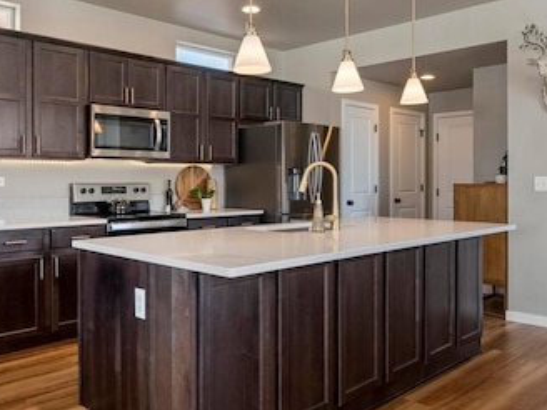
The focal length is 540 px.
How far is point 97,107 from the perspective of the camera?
419 cm

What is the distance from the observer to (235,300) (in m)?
2.06

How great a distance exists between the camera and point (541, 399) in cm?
296

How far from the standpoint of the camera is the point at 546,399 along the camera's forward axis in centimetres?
296

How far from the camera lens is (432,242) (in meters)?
2.95

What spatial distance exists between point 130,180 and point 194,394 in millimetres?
3292

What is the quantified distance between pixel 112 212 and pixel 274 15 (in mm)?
2305

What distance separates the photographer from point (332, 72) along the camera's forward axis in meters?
5.87

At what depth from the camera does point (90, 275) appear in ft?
8.04

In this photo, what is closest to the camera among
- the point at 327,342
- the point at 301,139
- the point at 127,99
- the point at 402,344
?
the point at 327,342

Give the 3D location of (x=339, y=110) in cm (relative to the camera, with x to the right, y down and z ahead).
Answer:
(74, -108, 616)

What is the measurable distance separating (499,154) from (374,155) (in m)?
1.47

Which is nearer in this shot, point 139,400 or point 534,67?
point 139,400

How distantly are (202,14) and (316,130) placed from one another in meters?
1.56

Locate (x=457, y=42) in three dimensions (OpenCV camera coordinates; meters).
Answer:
(1.63, -1.45, 4.85)

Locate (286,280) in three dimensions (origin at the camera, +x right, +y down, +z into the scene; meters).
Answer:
(0.05, 0.32, 2.25)

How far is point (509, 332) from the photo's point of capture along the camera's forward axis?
4290 mm

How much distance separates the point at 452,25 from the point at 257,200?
2.40m

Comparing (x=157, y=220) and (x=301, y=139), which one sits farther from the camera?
(x=301, y=139)

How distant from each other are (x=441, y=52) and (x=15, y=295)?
4.11 metres

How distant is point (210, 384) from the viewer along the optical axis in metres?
1.97

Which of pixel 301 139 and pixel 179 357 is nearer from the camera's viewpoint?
pixel 179 357

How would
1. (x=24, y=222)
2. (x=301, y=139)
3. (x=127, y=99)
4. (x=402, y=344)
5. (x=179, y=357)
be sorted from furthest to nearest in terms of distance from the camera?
(x=301, y=139) → (x=127, y=99) → (x=24, y=222) → (x=402, y=344) → (x=179, y=357)
